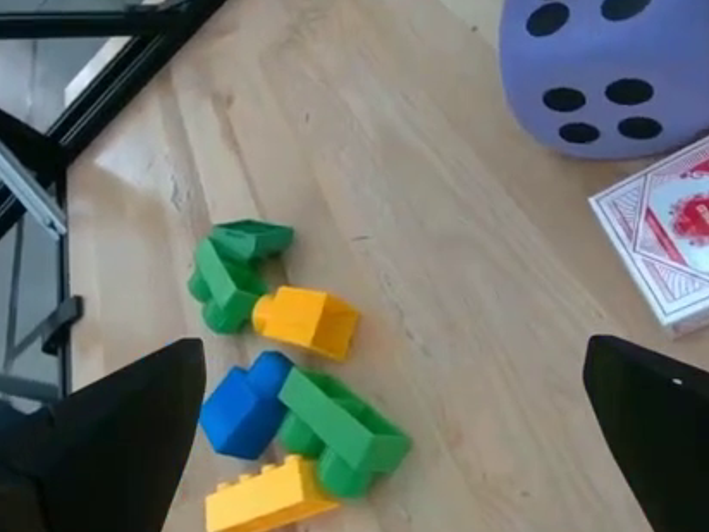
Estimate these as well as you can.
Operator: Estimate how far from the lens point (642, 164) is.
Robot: Depth: 26 centimetres.
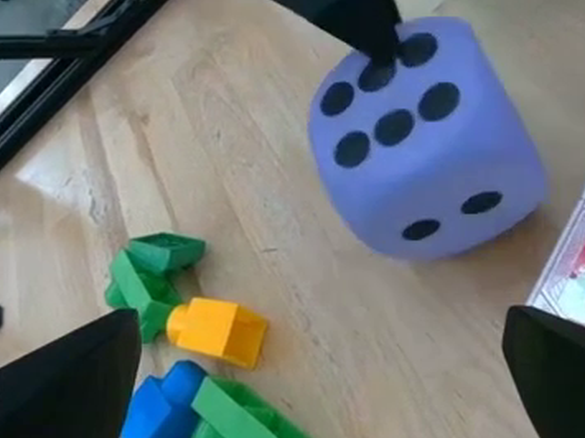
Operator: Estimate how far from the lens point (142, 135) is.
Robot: Depth: 49 centimetres.
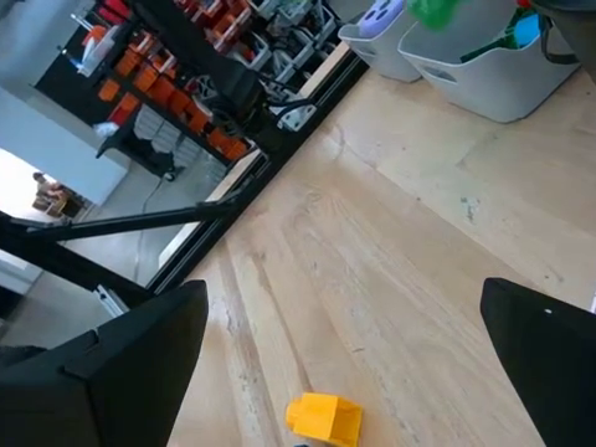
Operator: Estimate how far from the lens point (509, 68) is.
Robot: Depth: 31 centimetres.
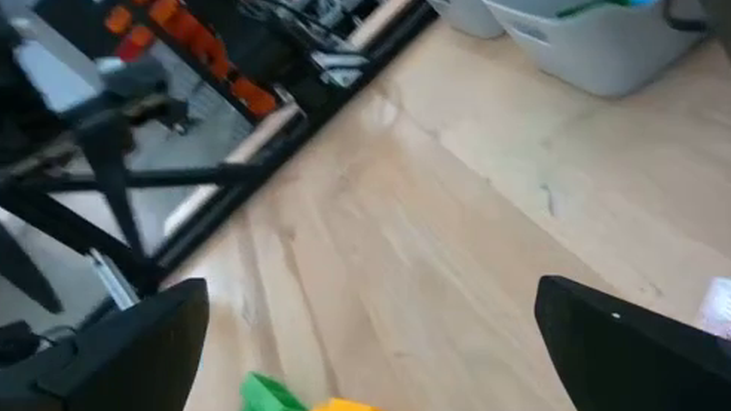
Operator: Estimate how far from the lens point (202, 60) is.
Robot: Depth: 252 centimetres.
